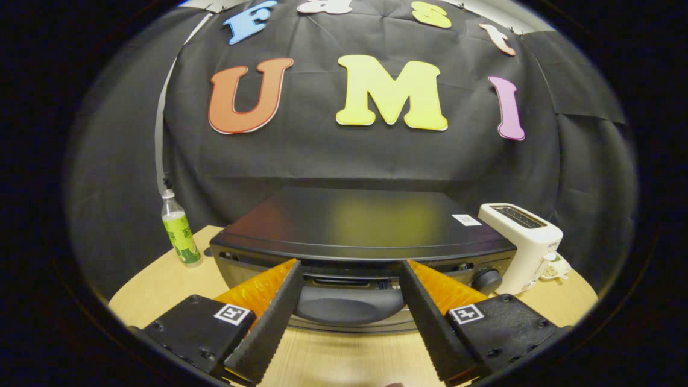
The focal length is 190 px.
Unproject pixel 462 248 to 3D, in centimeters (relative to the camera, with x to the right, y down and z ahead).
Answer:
(11.2, 6.1, 15.3)

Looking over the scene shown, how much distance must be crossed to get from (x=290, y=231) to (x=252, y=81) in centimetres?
59.2

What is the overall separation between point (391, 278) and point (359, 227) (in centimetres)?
7.6

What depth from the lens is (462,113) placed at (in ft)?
1.59

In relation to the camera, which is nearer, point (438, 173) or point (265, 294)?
point (265, 294)

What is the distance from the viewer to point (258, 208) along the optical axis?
0.25 metres

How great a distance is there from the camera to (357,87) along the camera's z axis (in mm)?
489

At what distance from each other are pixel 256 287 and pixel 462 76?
80.5 centimetres

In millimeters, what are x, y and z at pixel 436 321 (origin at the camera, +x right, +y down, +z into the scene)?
(42, 69, 63)

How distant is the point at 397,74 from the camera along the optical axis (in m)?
0.48

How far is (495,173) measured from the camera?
1.701ft

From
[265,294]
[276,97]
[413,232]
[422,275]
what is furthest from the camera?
[276,97]

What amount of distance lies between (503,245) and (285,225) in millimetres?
239

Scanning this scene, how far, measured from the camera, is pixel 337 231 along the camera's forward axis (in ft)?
0.64

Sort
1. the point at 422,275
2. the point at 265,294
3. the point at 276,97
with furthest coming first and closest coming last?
the point at 276,97 → the point at 422,275 → the point at 265,294

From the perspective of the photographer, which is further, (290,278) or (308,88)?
(308,88)

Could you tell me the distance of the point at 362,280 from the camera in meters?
0.14

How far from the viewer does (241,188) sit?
0.53 meters

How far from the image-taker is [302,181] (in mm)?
522

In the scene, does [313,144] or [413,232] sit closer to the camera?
[413,232]

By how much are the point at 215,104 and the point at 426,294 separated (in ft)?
2.42

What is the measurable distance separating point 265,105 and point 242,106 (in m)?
0.08

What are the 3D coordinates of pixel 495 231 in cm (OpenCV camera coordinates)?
(17.9, 5.4, 17.4)
